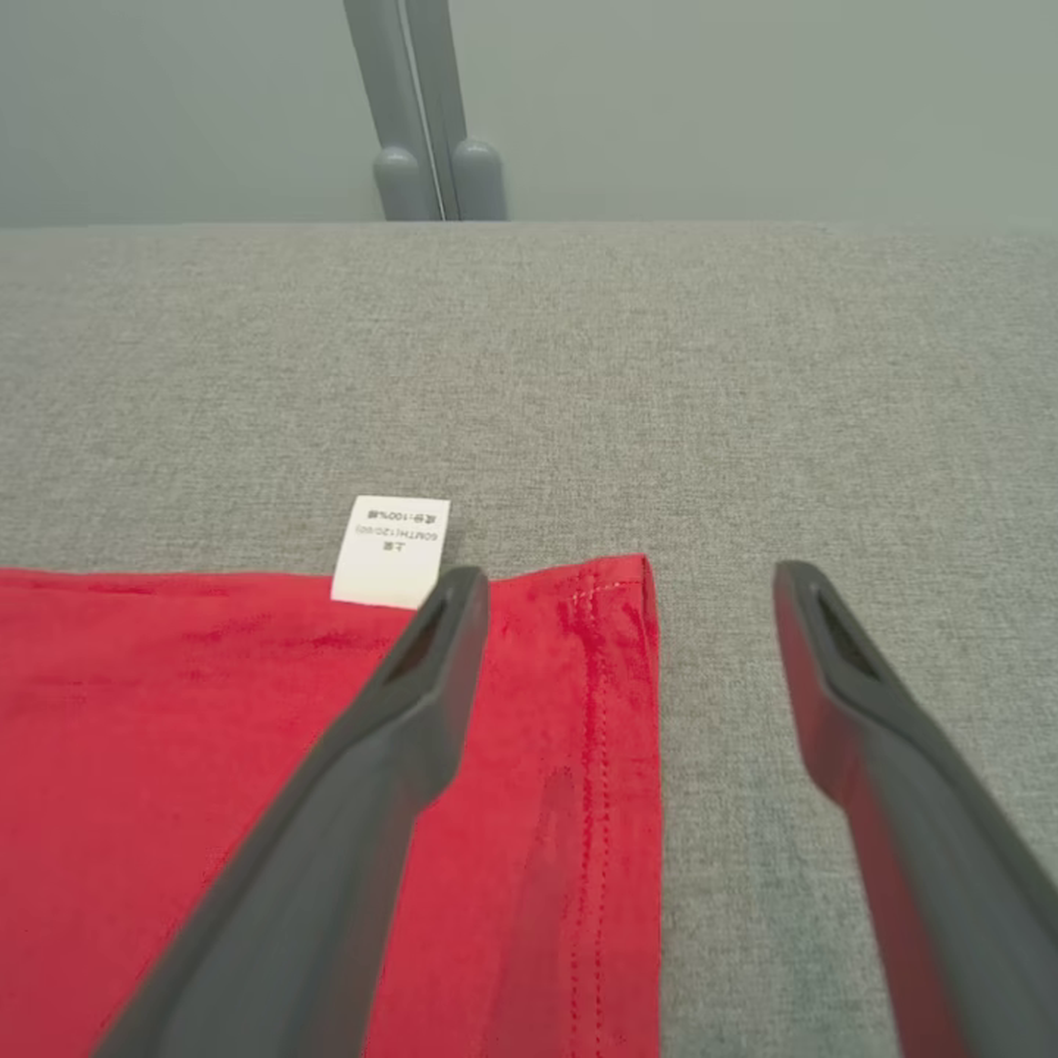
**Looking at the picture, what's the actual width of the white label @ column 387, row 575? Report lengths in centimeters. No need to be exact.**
3 cm

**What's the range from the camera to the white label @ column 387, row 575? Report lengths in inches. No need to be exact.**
7 in

